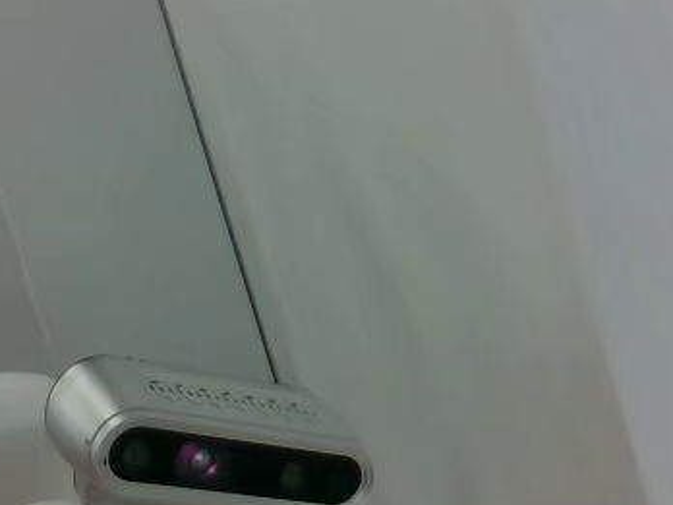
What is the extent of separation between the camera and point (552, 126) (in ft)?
2.664

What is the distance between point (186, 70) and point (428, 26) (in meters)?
0.713

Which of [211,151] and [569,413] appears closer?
[569,413]

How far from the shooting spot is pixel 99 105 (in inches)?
71.91

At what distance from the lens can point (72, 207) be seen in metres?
1.797

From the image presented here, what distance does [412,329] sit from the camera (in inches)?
57.91

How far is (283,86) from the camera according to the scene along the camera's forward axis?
1.598 metres

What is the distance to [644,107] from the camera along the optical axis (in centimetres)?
72.1

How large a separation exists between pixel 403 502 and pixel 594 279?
889mm

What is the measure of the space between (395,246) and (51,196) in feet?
2.014

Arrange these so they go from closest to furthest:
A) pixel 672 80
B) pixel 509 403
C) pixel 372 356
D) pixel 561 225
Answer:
pixel 672 80
pixel 561 225
pixel 509 403
pixel 372 356

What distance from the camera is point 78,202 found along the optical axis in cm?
180.2

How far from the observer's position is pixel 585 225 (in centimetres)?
80.7

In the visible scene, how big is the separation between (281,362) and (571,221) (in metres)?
1.111

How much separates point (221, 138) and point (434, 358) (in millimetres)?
584

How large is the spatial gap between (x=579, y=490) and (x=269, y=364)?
0.777 m

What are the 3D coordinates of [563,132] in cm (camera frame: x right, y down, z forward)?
(15.3, -8.0, 80.2)

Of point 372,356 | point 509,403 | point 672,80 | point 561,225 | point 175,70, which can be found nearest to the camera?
point 672,80

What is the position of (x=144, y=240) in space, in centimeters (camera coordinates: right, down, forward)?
(-30.4, -1.9, 184.2)

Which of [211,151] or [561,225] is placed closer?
[561,225]

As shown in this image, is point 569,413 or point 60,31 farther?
point 60,31

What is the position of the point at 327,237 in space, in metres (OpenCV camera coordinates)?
(-0.012, -0.021, 1.609)

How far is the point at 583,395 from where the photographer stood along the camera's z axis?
1181 mm
